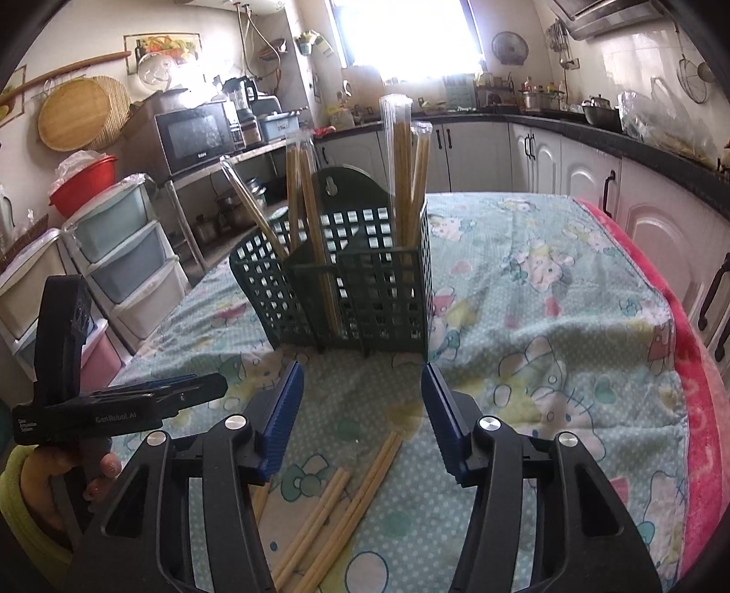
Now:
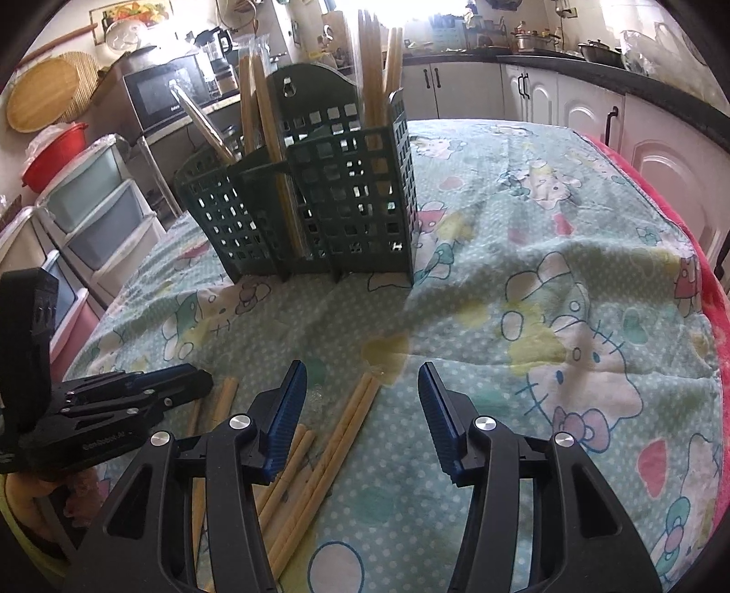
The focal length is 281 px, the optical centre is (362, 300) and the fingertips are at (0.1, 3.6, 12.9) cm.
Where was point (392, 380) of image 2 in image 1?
[411, 436]
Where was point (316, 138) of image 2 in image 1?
[359, 251]
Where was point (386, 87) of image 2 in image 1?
[414, 197]
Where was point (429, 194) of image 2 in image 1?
[442, 279]
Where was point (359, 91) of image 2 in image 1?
[391, 198]
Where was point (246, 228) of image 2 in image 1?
[292, 309]
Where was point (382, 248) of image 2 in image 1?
[405, 336]
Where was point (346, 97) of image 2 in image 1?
[380, 202]
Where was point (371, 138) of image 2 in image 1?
[404, 256]
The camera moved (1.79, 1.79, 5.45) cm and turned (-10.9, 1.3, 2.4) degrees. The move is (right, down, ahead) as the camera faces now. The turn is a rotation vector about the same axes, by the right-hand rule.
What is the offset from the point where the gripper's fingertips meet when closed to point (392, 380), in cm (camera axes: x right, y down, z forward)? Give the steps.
In image 1: (411, 436)
Lens distortion: too large to triangulate
Depth by eye ≈ 14.8 cm
Right of the camera ≈ 1.6 cm
Down from the camera ≈ 4.4 cm
Offset = (right, down, depth) - fingertips = (1.6, 4.4, 14.8) - (0.1, 3.6, 12.9) = (1.5, 0.8, 1.9) cm
Between the fingers? no
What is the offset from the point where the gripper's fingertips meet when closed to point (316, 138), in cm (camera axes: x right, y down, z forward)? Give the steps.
In image 1: (359, 251)
Lens distortion: too large to triangulate
Depth by eye ≈ 13.6 cm
Right of the camera ≈ -2.6 cm
Down from the camera ≈ -9.0 cm
Offset = (right, down, depth) - fingertips = (-2.6, -9.0, 13.6) - (0.1, 3.6, 12.9) = (-2.7, -12.6, 0.7) cm
Between the fingers? no
